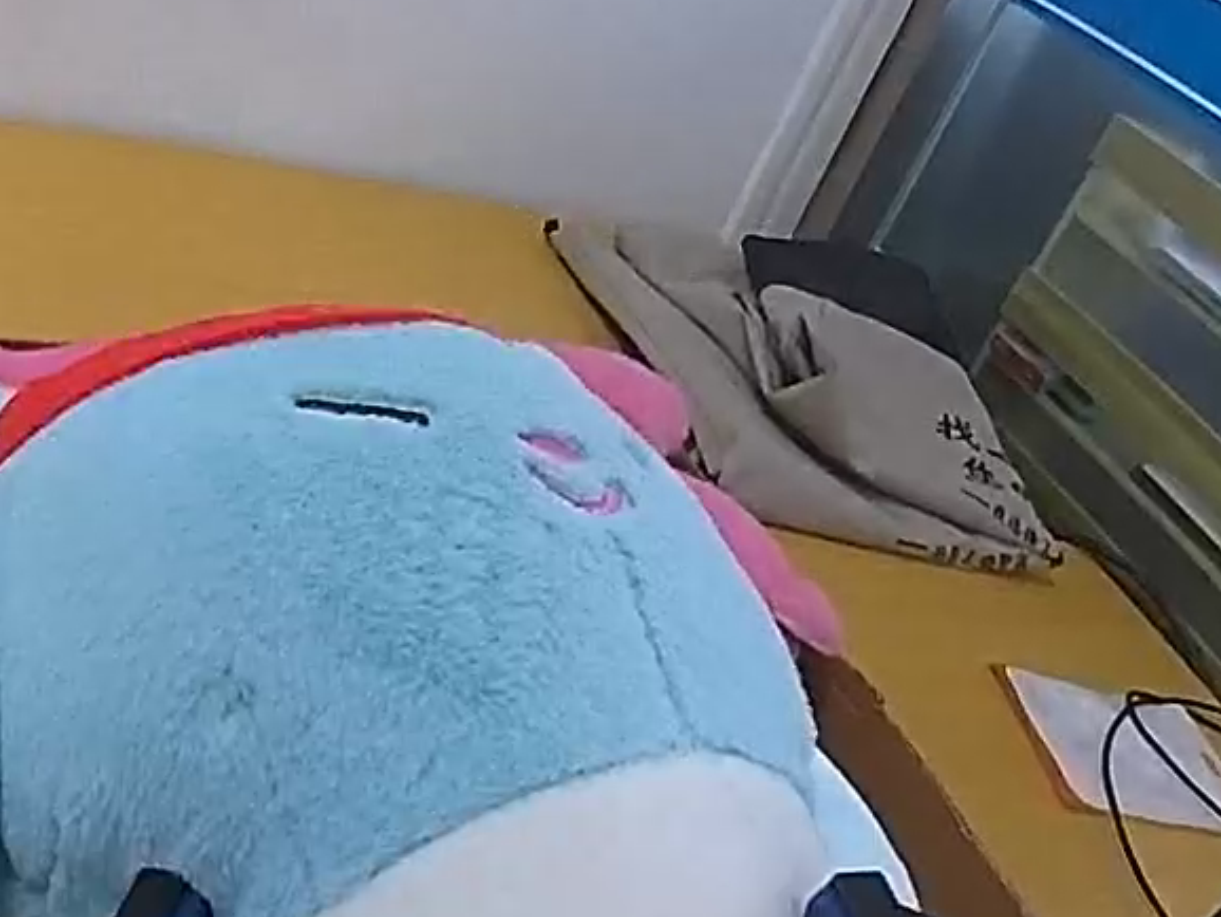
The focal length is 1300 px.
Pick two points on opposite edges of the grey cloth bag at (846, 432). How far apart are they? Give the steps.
Physical size: about 36.0 cm
Opposite edges: (589, 297), (1053, 541)
Size in pixels = sqrt((1053 - 589)^2 + (541 - 297)^2) = 524 px
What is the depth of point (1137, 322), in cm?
92.9
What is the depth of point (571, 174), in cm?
104.0
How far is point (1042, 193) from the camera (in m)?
1.010
